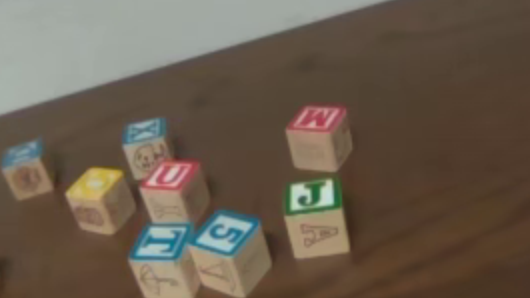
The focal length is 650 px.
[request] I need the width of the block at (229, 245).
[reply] ~4.1 cm.
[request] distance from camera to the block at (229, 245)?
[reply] ~33.0 cm.
